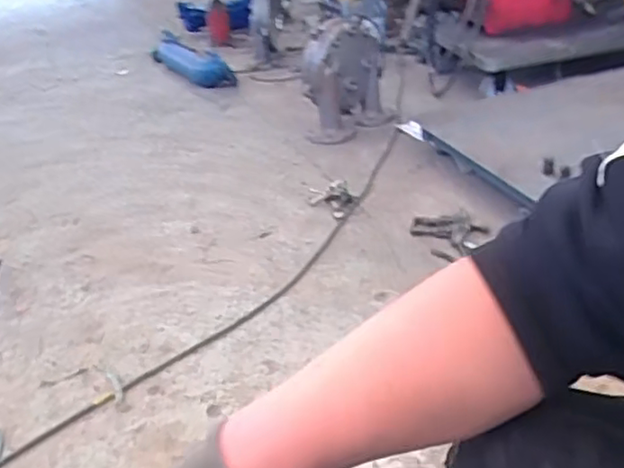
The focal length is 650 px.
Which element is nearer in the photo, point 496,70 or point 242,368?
point 242,368

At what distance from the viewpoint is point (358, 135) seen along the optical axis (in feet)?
6.651

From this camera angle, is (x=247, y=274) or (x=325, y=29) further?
(x=325, y=29)

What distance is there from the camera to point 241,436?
0.402 m

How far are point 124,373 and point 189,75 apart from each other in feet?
6.107

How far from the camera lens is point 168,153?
2074mm

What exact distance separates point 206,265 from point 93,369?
1.224 ft

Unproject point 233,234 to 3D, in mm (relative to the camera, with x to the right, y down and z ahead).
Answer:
(-202, 0, 1647)

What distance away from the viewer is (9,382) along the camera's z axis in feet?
4.082

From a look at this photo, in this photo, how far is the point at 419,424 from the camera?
0.412 meters

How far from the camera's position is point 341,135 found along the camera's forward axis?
2.062 meters

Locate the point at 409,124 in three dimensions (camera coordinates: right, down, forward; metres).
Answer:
(0.321, -0.365, 2.150)

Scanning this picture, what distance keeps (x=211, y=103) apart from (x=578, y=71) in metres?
1.371

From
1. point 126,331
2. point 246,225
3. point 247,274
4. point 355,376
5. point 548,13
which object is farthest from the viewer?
point 548,13

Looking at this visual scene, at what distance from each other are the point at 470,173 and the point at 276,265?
62.4 centimetres

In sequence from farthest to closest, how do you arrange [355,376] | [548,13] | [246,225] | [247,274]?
[548,13], [246,225], [247,274], [355,376]

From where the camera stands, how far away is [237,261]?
1.539 meters

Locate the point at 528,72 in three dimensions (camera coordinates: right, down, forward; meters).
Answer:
(0.735, -0.553, 2.219)

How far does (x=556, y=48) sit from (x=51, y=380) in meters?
2.007

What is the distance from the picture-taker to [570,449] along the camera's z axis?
421mm

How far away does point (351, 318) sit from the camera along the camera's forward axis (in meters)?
1.341

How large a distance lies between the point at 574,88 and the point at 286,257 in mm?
1253

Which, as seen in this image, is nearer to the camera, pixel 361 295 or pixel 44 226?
pixel 361 295
